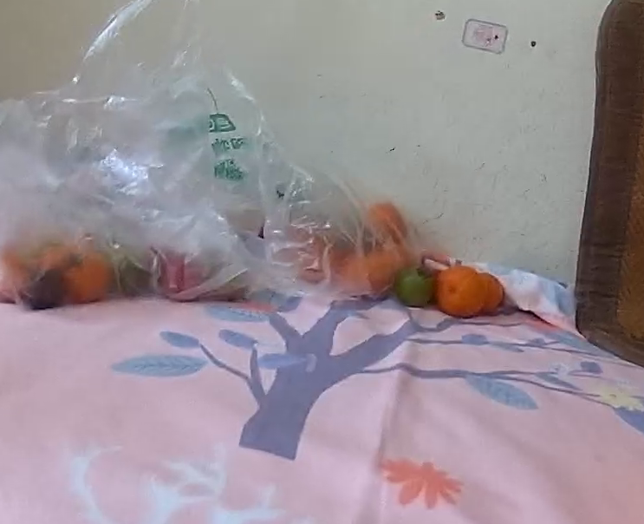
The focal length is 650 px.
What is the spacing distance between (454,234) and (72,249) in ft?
1.01

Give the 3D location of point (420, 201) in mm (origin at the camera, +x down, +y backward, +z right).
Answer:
(-52, -543, 82)

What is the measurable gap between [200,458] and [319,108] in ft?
1.23

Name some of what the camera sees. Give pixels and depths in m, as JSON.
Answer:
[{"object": "pink cloth-covered counter", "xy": [344, 443], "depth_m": 0.253}]

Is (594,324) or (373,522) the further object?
(594,324)

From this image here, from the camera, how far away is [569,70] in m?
0.49

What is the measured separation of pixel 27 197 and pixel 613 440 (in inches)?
14.85

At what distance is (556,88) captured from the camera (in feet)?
1.61

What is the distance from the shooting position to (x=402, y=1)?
50.7 cm

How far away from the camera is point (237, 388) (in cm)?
29.4

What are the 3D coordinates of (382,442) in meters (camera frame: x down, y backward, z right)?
(0.074, -0.258, 0.025)

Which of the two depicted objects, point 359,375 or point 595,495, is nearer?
point 595,495

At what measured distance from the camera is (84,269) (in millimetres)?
385

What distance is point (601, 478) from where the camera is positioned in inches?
9.84

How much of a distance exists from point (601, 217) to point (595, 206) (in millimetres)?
10

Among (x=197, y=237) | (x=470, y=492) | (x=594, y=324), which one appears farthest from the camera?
(x=594, y=324)

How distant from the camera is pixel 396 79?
0.53m

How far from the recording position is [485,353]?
38.1 cm
